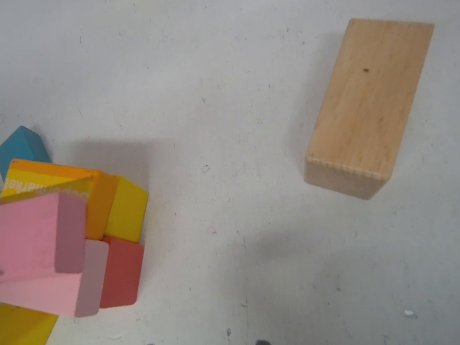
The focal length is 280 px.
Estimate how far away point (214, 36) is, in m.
0.172
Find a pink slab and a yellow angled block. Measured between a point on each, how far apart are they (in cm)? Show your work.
Pink slab: at (16, 242), depth ~ 10.9 cm
Yellow angled block: at (126, 217), depth ~ 14.5 cm
Difference in the image plane ~ 3.4 cm
Depth difference = 14.5 - 10.9 = 3.6 cm
Total distance = sqrt(difference in the image plane**2 + depth difference**2) = sqrt(3.4**2 + 3.6**2) = 5.0 cm
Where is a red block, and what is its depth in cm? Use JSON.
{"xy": [123, 268], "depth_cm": 14.0}
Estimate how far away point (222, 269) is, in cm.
13.8
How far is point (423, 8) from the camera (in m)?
0.135
